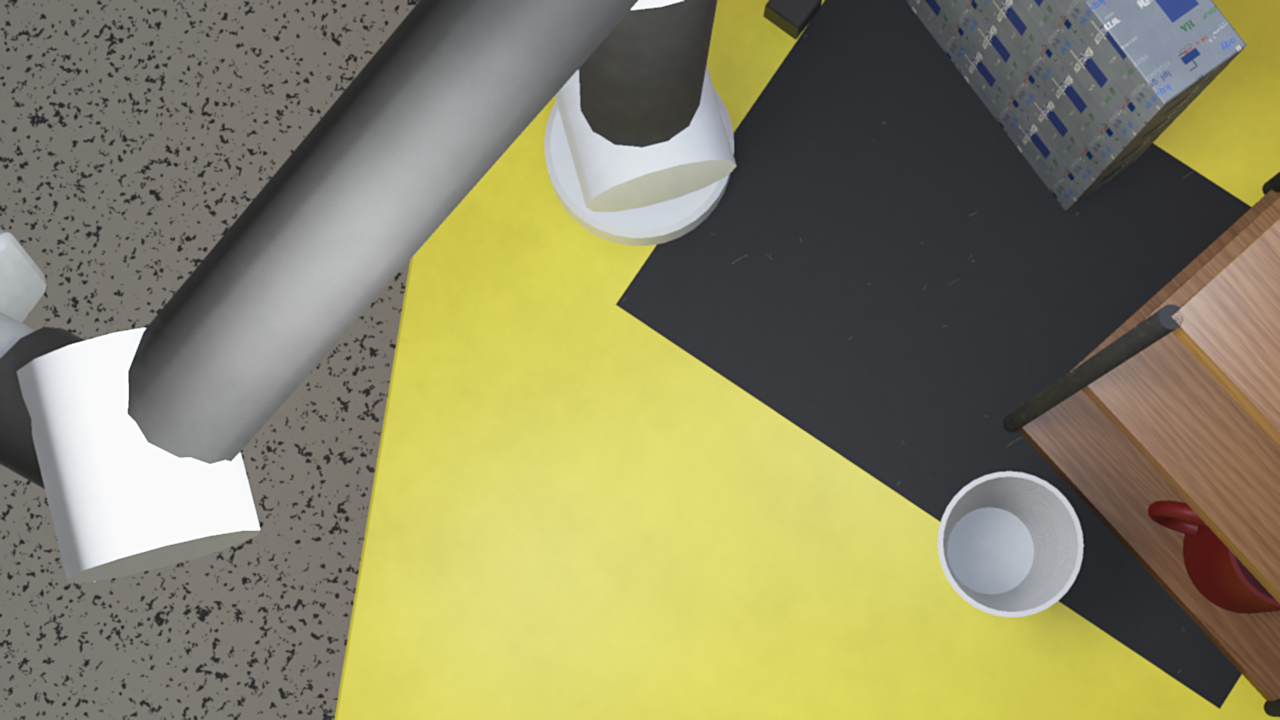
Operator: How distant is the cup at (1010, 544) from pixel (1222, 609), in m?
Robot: 0.14 m.
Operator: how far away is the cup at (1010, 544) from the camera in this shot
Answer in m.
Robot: 1.40 m.
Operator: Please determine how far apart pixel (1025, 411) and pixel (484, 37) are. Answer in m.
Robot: 0.54 m.
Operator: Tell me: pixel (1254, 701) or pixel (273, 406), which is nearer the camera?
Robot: Pixel (273, 406).
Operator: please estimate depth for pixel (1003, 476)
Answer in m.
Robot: 1.33 m.
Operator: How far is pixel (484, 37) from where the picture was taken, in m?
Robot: 0.91 m.
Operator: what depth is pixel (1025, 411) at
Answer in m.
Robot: 1.33 m.
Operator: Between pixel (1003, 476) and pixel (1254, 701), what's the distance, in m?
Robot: 0.23 m.
